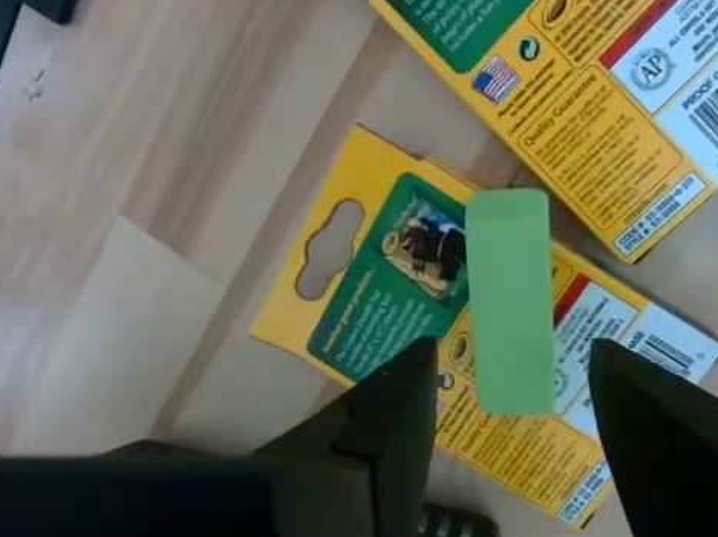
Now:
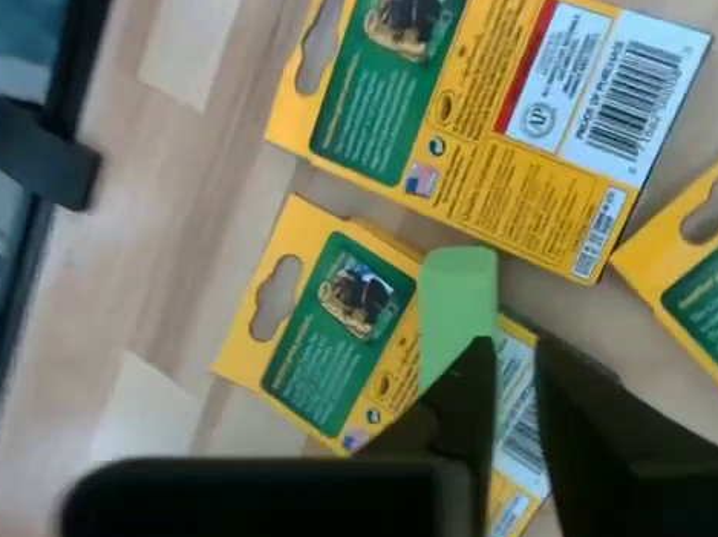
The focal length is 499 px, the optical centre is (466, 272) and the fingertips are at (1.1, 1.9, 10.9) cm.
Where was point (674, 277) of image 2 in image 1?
out of view
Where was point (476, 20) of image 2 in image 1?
out of view
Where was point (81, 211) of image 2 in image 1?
[63, 25]
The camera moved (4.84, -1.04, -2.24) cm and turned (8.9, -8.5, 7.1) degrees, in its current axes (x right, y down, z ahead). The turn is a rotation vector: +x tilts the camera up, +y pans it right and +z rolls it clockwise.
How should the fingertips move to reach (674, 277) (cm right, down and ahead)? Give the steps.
In image 1: out of view, so can't triangulate
Estimated depth: about 13.0 cm
Right of the camera = (x - centre x) * depth / focal length = (674 - 466) * 13.0 / 499 = 5.4 cm
Down from the camera = (y - centre y) * depth / focal length = (277 - 272) * 13.0 / 499 = 0.1 cm
Offset = (right, down, depth) - fingertips = (5.4, 0.1, 13.0) - (1.1, 1.9, 10.9) = (4.3, -1.8, 2.1) cm
Between the fingers? no
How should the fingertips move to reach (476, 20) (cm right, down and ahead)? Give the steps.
In image 1: out of view, so can't triangulate
Estimated depth: about 13.7 cm
Right of the camera = (x - centre x) * depth / focal length = (476 - 466) * 13.7 / 499 = 0.3 cm
Down from the camera = (y - centre y) * depth / focal length = (20 - 272) * 13.7 / 499 = -6.9 cm
Offset = (right, down, depth) - fingertips = (0.3, -6.9, 13.7) - (1.1, 1.9, 10.9) = (-0.8, -8.8, 2.8) cm
Between the fingers? no
